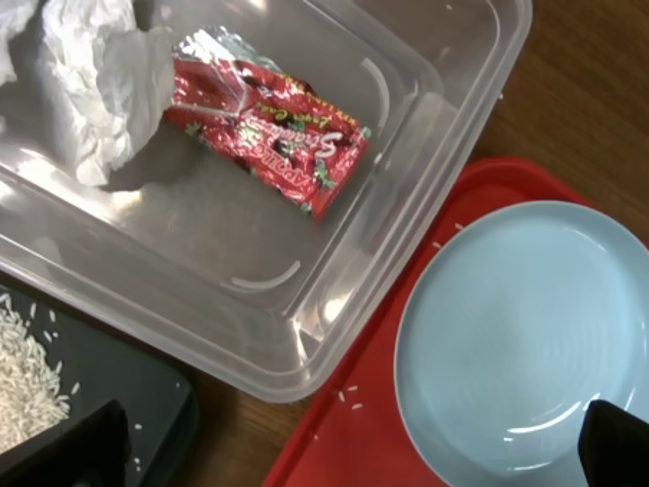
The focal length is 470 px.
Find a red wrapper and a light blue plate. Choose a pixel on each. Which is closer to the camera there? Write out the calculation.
Red wrapper: pixel (250, 109), depth ≈ 23.3 cm
Light blue plate: pixel (537, 331), depth ≈ 29.4 cm
Depths: 23.3 < 29.4
Answer: red wrapper
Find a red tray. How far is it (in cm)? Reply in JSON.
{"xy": [349, 471], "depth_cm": 27.7}
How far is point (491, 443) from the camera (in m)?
0.292
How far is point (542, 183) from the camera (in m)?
0.278
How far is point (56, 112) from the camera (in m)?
0.231
